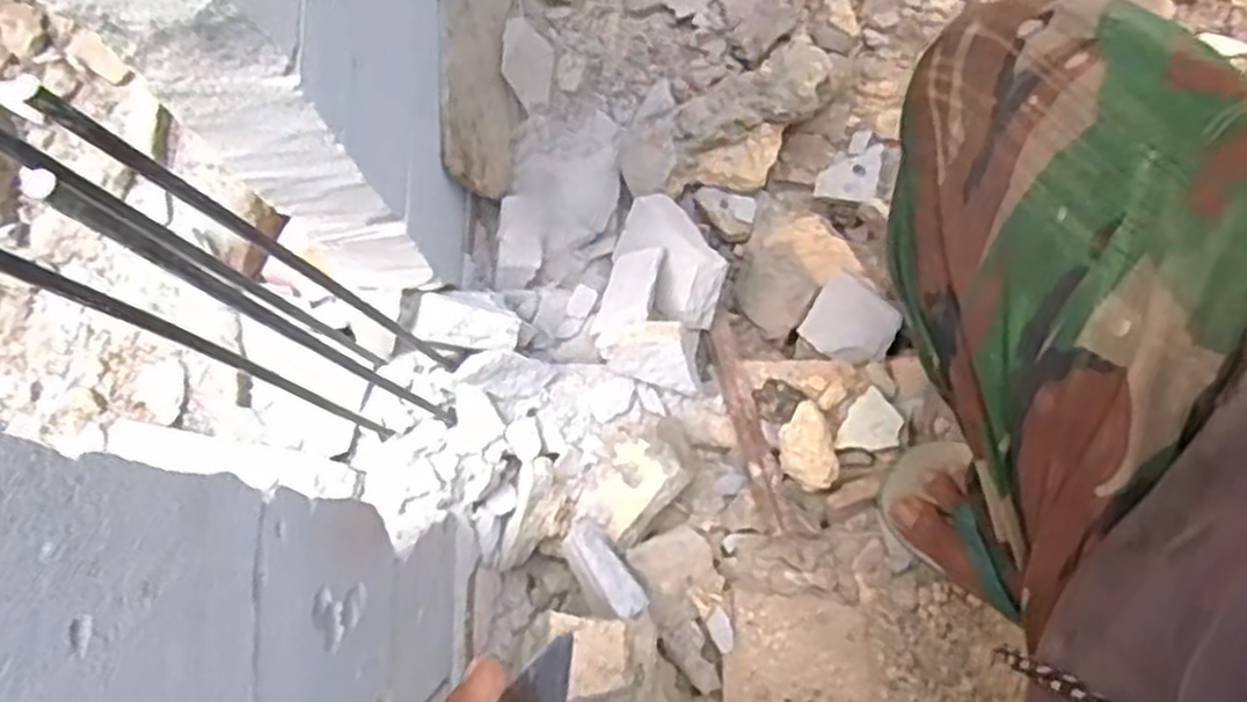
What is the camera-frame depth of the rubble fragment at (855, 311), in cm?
83.4
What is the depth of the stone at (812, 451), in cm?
76.6
